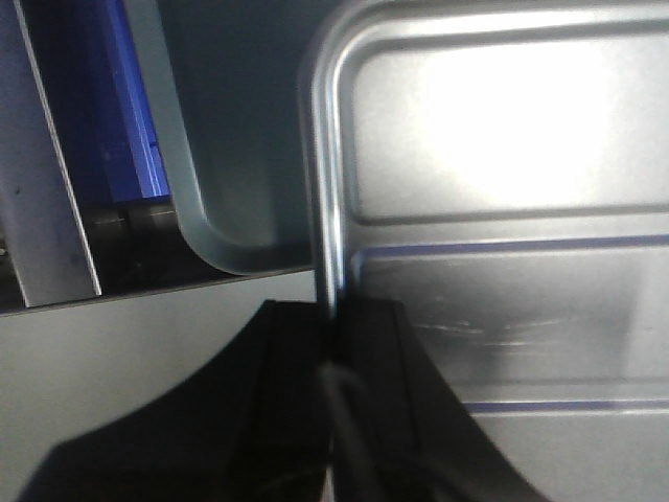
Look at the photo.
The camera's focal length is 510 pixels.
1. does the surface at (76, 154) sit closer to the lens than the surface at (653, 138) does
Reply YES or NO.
NO
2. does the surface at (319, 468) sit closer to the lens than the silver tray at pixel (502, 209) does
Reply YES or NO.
YES
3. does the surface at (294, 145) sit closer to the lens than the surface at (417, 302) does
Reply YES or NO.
NO
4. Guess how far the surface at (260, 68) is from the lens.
The surface at (260, 68) is at a depth of 22.7 cm.
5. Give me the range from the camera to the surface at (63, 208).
From the lens, the surface at (63, 208) is about 23.8 cm away.
